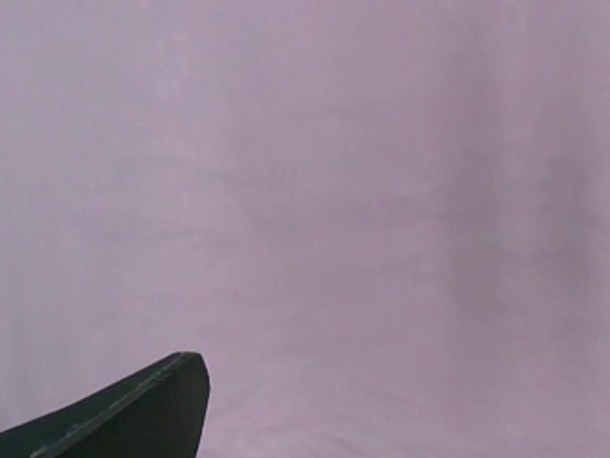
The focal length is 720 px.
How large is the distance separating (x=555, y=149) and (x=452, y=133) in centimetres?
4.4

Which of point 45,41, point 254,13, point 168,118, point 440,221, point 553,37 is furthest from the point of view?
point 45,41

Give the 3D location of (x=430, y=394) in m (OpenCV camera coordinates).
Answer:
(0.056, 0.074, 0.314)

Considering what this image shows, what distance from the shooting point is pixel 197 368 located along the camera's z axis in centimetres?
15.1

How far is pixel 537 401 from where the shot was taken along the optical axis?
29.3 centimetres

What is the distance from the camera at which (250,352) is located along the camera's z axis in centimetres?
35.4

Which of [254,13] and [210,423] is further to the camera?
[210,423]

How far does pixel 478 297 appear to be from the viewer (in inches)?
11.91

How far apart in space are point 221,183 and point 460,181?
4.60 inches

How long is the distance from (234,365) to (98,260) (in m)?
0.092

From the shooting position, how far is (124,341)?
38.7 centimetres

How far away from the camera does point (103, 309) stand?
0.392m

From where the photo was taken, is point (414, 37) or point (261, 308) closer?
point (414, 37)

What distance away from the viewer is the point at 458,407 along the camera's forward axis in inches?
12.18

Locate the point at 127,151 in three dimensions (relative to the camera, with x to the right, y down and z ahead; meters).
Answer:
(-0.086, -0.037, 0.378)

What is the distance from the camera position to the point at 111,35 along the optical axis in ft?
1.238

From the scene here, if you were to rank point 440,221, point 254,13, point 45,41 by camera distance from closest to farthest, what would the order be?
point 440,221 → point 254,13 → point 45,41

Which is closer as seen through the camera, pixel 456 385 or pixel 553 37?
pixel 553 37

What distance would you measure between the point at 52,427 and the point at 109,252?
29.0 centimetres

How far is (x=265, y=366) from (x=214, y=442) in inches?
2.01

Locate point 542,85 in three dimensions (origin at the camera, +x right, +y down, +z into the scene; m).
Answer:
(0.096, -0.058, 0.286)

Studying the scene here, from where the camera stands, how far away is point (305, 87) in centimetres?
33.3

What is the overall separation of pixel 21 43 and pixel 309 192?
17.9 cm
